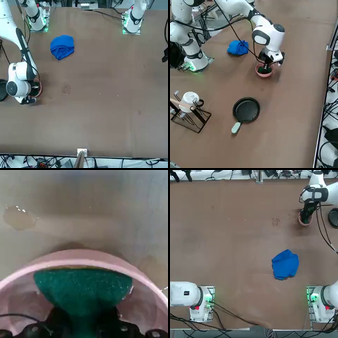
- Judging by depth only, is the sponge at 82,287 nearer to the viewer than the spot at pixel 32,249?
a. No
b. Yes
- b
- What's the camera's distance to the spot at pixel 103,180?
a. 6 centimetres
b. 3 centimetres
c. 25 centimetres
d. 12 centimetres
- d
- From where this photo was taken, how far away is the spot at pixel 154,271?
a. 15 centimetres
b. 9 centimetres
c. 46 centimetres
d. 27 centimetres
- a
- What distance separates the spot at pixel 145,231 from the camera?
a. 8 centimetres
b. 45 centimetres
c. 25 centimetres
d. 14 centimetres
- d
